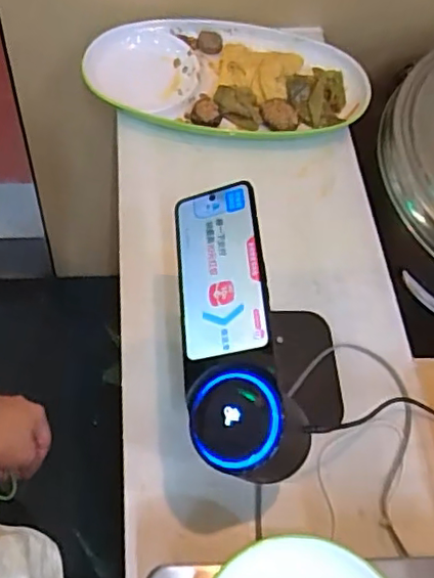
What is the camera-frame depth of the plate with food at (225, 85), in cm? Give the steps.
Edges: (80, 69), (371, 89)
Real size parallel to the image plane ≈ 37.5 cm
Size in the image = √((371 - 80)² + (89 - 69)²) = 292 px
Focal length ≈ 610 px
Depth = focal length · real size / size in the image = 610 · 37.5 / 292 = 78.3 cm
